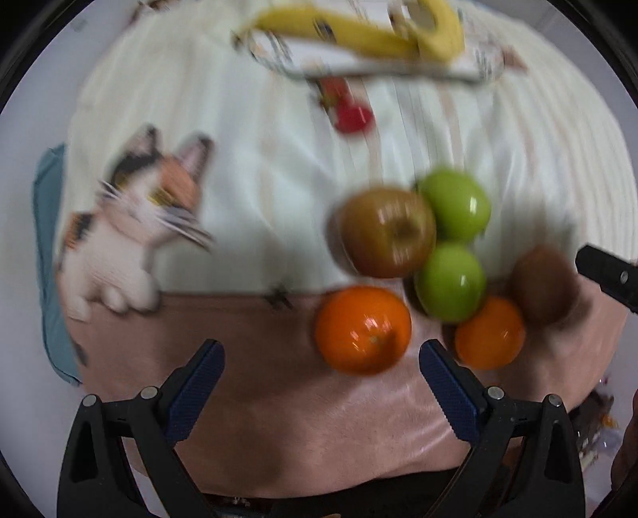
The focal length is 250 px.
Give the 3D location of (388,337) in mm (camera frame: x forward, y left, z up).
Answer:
(131, -39, -39)

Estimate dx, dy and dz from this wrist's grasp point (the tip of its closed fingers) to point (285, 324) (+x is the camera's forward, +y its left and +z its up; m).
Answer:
(0.020, 0.021, 0.000)

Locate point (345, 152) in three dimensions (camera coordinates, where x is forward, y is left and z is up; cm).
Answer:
(16.0, -1.9, 8.4)

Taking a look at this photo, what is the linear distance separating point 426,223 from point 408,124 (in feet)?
0.315

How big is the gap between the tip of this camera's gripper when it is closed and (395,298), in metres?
0.051

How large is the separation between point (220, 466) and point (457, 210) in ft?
0.932

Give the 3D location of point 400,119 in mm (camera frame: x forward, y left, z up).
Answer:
(164, -65, 122)

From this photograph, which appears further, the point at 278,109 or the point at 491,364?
the point at 278,109

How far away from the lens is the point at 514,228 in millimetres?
142

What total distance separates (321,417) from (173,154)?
229 millimetres

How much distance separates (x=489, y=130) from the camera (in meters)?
0.144

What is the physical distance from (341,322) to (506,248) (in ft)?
0.457

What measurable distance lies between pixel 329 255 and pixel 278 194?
0.051 meters

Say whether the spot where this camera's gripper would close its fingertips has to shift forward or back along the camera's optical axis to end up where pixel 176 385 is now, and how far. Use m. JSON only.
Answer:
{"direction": "back", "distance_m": 0.064}

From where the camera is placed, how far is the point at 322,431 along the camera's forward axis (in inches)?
6.12

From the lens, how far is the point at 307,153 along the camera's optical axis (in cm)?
15.7

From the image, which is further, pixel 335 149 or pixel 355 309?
pixel 335 149

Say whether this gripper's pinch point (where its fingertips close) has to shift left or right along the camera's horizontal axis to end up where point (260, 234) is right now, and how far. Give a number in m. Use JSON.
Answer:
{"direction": "left", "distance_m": 0.037}

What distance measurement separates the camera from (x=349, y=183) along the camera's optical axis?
15.6 centimetres

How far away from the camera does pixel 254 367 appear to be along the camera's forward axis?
0.488 ft

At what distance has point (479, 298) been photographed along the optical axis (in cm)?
13.5

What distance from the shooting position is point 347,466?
15.4cm

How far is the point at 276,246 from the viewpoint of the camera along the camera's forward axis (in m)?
0.150

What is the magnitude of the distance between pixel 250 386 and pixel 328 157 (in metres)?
0.167
